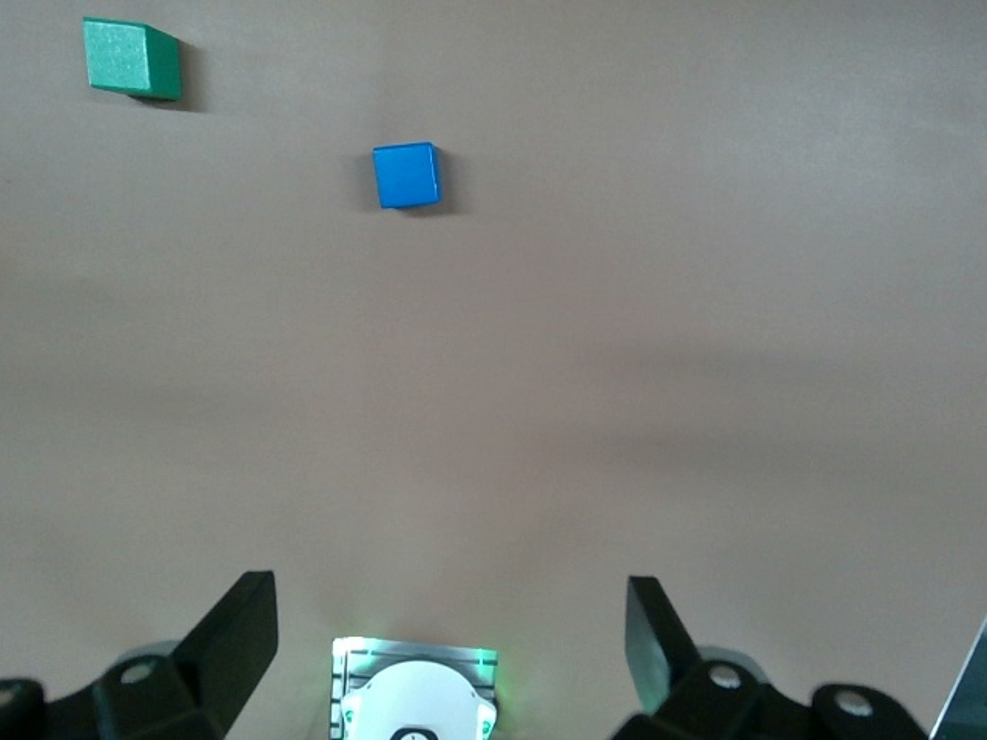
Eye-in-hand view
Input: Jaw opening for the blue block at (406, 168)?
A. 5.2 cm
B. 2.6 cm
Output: A
